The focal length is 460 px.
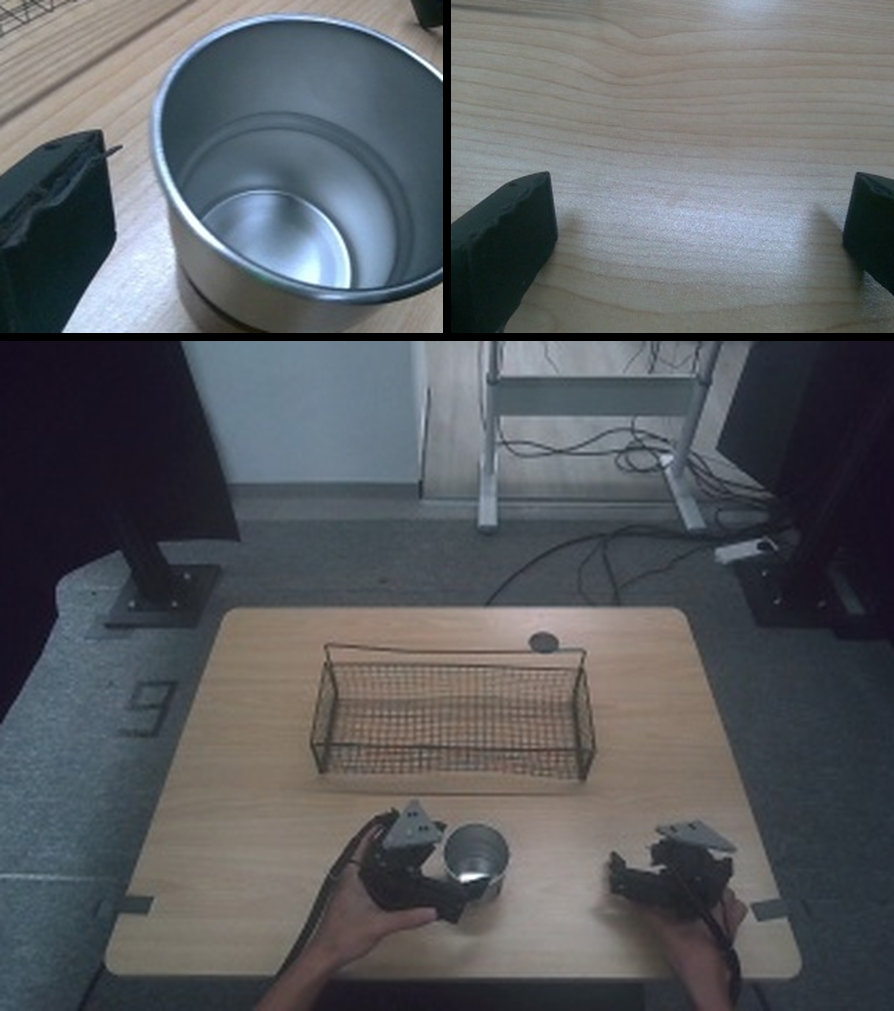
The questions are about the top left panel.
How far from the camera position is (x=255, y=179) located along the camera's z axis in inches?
6.73

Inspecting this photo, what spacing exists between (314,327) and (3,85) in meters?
0.17

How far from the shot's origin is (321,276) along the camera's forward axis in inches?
6.47

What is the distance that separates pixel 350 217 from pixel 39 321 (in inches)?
4.45

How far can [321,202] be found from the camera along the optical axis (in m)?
0.17

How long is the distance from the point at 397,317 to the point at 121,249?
0.10 meters

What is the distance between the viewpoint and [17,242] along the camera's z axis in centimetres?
7.0

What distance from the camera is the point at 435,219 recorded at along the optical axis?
0.12 meters

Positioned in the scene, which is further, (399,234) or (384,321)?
(384,321)

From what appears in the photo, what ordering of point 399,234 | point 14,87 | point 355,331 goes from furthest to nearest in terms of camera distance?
point 14,87
point 355,331
point 399,234

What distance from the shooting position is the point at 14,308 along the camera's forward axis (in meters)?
0.07

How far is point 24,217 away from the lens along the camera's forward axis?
74mm

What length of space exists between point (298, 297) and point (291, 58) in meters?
0.08

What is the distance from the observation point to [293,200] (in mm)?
175

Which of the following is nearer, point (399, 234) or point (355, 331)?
point (399, 234)

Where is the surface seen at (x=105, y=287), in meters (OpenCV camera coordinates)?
(-0.039, 0.042, 0.165)

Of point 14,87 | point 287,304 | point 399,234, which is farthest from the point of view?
point 14,87

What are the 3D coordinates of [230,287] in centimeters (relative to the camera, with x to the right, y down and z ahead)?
(0.2, 2.5, 9.5)

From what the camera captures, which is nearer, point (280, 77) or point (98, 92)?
point (280, 77)

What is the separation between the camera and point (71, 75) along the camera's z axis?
215 mm

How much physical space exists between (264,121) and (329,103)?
0.02m

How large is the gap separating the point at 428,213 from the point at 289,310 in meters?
0.06

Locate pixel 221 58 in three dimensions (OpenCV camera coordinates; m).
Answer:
(0.000, -0.029, 0.123)
